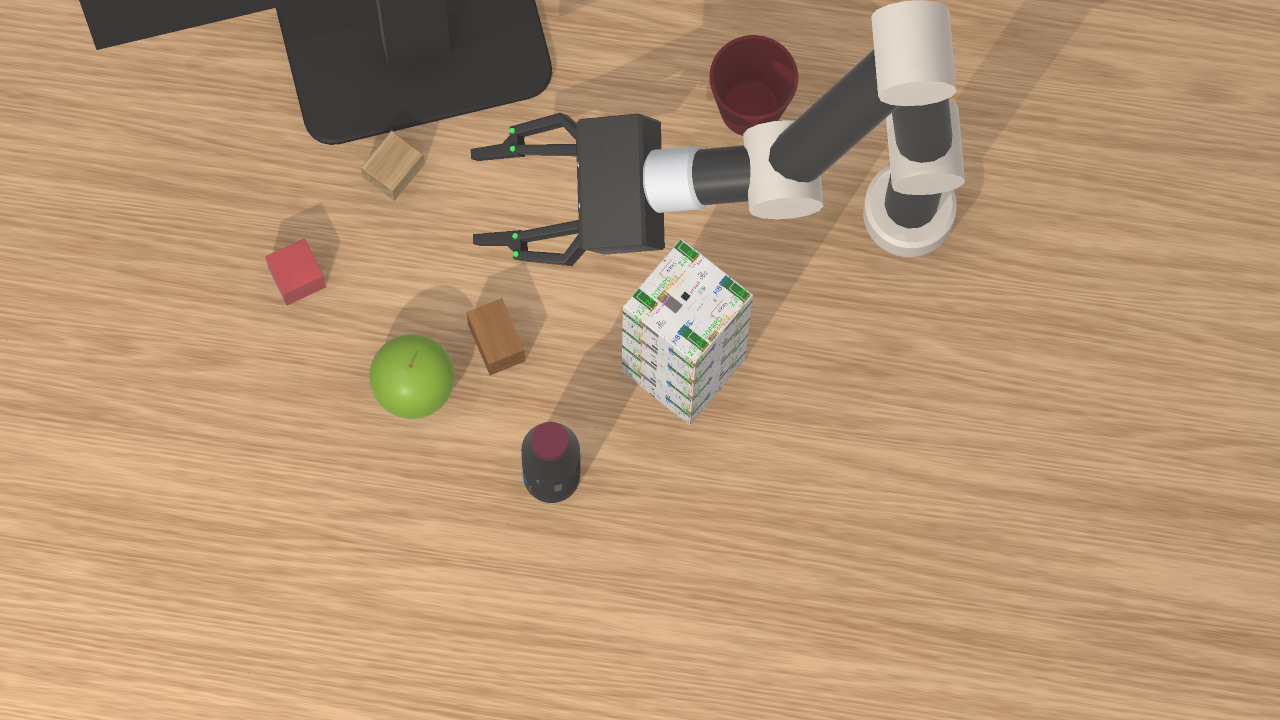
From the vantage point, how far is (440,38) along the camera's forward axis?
11.959 feet

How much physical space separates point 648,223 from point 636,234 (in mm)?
15

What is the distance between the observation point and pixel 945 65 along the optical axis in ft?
10.573

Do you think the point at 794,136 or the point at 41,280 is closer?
the point at 794,136

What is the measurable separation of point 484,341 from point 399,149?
18.7cm

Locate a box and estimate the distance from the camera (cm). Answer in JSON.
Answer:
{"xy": [685, 331], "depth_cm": 342.0}

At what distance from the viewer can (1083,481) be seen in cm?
360.7

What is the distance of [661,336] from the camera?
3.419 metres

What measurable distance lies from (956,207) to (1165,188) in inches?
7.40

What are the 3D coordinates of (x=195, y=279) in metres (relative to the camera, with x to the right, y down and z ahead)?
(-0.380, -0.069, 3.644)

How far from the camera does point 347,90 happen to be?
3678 millimetres

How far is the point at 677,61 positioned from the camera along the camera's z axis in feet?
12.135

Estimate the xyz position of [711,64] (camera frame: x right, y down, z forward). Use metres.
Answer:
(0.061, -0.250, 3.611)

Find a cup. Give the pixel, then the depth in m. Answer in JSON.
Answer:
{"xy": [752, 81], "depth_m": 3.690}

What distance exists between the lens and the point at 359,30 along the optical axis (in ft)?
12.114

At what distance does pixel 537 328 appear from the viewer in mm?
3636

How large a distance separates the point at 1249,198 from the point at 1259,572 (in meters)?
0.329

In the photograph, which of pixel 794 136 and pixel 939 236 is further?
pixel 939 236
